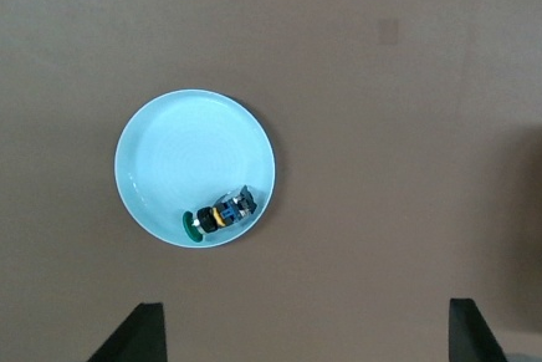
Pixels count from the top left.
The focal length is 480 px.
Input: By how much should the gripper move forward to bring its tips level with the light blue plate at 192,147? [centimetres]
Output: 40.5cm
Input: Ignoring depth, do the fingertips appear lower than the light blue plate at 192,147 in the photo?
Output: yes
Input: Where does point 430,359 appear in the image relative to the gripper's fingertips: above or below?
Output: below
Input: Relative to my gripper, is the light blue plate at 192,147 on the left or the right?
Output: left
